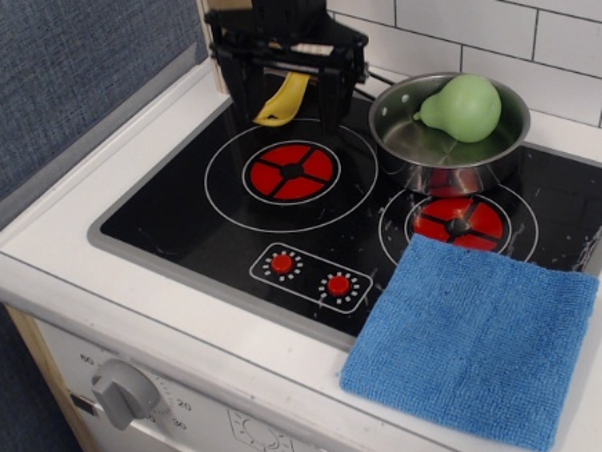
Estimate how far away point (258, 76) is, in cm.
53.8
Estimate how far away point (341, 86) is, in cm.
49.5
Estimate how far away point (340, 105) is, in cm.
50.5
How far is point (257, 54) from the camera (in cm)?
50.8
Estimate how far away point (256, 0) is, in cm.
47.4
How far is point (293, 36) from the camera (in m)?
0.483
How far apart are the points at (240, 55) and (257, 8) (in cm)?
3.9
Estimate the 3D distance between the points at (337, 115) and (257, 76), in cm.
6.5
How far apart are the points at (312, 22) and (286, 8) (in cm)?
2.7
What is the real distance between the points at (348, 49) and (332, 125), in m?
0.049
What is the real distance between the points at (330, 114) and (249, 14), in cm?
7.6
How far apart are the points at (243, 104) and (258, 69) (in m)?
0.026
